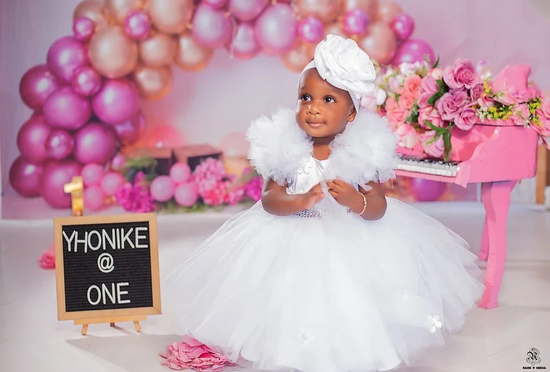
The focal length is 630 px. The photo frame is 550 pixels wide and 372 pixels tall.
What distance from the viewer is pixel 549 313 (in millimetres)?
3359

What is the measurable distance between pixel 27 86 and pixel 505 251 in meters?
4.82

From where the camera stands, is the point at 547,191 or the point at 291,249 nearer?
the point at 291,249

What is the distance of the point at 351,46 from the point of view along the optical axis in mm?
2508

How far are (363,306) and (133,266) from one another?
4.14 ft

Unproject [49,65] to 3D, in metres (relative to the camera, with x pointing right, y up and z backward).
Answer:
(-2.22, 1.19, -6.18)

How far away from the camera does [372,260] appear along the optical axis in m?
2.46

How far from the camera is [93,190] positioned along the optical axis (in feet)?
20.5

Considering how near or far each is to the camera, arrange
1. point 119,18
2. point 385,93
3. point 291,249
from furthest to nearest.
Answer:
1. point 119,18
2. point 385,93
3. point 291,249

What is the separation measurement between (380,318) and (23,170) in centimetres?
494

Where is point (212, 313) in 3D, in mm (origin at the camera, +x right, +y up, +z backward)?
(-247, -502, -2482)

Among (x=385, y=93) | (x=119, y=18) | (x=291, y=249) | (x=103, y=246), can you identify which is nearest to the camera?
(x=291, y=249)

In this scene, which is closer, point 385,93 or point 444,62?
point 385,93

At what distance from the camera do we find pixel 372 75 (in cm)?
249

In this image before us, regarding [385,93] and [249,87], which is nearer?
[385,93]

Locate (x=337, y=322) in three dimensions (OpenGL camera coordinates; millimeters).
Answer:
(230, -500, -2309)

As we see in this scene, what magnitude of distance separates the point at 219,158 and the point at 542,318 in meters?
3.92

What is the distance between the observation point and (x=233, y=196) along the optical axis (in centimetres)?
648

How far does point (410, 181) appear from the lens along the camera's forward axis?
267 inches

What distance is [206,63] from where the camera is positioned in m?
6.43

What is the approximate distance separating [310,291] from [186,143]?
440 centimetres

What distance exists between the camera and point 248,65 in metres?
6.50

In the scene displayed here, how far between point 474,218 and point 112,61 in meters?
3.80
